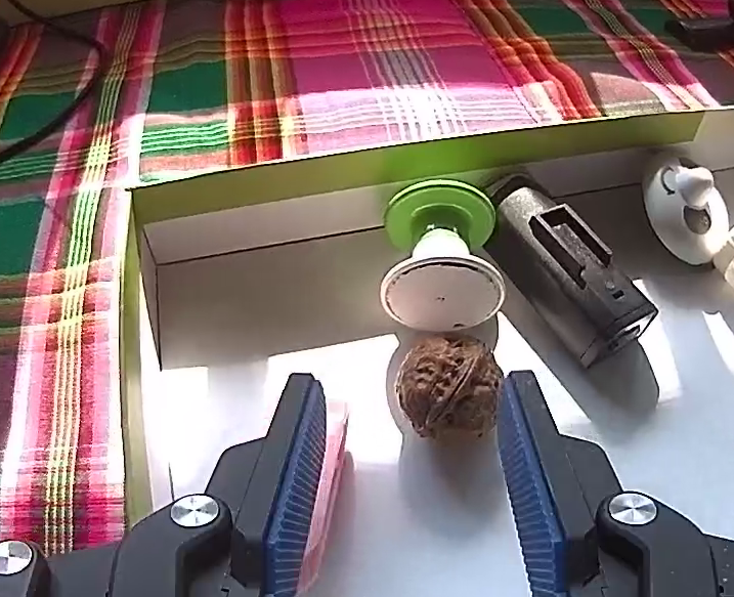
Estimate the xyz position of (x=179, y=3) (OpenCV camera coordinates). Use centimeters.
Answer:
(-10.8, -16.2, 31.6)

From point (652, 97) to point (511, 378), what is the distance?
0.213m

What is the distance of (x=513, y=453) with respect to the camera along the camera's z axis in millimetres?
104

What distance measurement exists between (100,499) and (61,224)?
0.355 ft

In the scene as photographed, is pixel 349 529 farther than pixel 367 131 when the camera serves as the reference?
No

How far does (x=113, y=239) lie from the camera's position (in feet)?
0.682

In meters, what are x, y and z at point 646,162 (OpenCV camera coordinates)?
(0.105, -0.050, 0.216)

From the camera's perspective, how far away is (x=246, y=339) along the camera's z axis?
184 millimetres

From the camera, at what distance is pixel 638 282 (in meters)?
0.198

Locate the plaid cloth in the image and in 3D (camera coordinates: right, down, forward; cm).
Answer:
[367,47], at (-0.1, -12.0, 28.7)

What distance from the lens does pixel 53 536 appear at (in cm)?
14.8

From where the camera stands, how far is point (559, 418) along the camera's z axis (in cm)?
17.0

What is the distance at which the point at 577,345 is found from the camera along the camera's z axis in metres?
0.174

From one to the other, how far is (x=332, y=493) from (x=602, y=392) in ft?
0.272

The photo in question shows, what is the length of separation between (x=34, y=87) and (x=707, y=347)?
31.3cm

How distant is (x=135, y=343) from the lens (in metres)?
0.153

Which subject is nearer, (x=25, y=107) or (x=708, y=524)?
(x=708, y=524)

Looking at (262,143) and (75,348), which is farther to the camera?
(262,143)
